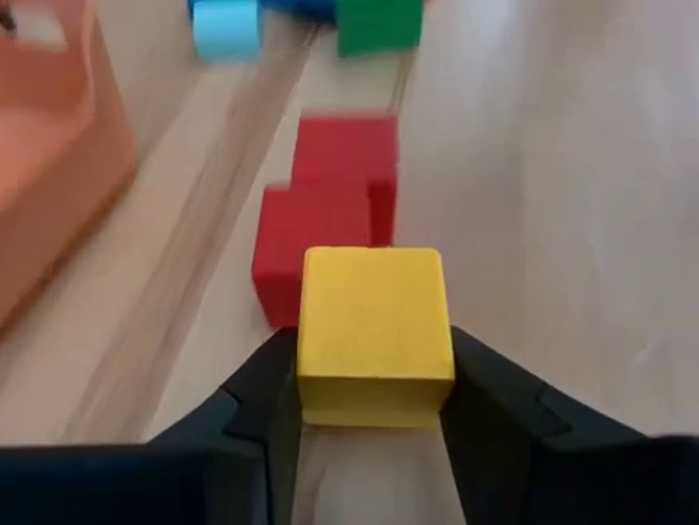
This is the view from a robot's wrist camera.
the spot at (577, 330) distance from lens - 5.2 inches
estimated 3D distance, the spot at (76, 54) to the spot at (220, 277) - 3.7 inches
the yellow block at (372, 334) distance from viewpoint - 3.6 inches
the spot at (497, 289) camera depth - 5.6 inches
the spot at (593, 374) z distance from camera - 4.9 inches
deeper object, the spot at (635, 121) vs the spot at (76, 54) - the spot at (635, 121)
